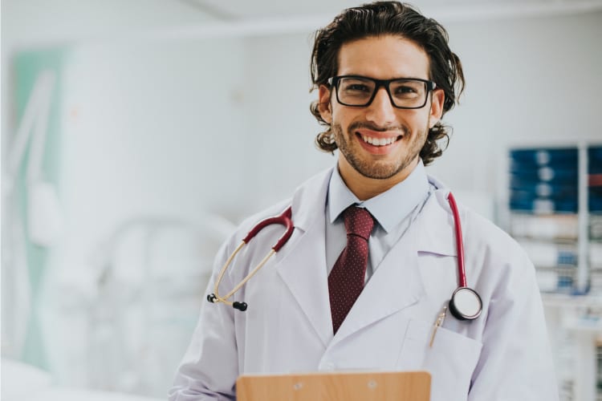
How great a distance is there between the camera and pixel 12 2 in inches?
107

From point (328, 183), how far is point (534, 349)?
18.0 inches

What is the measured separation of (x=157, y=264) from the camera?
2838 mm

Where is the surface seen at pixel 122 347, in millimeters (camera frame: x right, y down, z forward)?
(-684, 564, 2344)

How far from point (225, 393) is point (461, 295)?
0.45 meters

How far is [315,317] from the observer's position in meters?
0.98

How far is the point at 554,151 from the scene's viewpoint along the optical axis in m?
3.32

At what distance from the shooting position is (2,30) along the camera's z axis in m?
2.67

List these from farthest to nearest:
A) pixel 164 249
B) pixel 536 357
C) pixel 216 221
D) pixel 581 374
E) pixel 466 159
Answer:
pixel 466 159, pixel 164 249, pixel 216 221, pixel 581 374, pixel 536 357

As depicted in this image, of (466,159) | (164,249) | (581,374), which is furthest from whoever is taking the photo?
(466,159)

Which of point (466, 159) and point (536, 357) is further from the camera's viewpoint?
point (466, 159)

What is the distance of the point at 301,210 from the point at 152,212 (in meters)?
1.39

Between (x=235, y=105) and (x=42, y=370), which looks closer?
(x=42, y=370)

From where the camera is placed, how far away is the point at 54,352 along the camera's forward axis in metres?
2.44

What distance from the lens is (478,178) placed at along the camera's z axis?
3982 millimetres

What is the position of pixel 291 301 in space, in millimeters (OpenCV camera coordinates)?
(-15, 168, 1016)

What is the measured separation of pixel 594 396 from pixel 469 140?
92.9 inches

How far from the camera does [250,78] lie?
3.21 meters

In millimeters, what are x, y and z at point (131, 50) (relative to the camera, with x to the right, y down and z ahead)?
(-813, -717, 2934)

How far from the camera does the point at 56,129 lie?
8.03 feet

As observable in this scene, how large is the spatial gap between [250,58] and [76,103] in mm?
1026

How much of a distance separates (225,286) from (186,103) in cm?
204

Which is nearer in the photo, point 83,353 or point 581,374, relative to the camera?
point 581,374
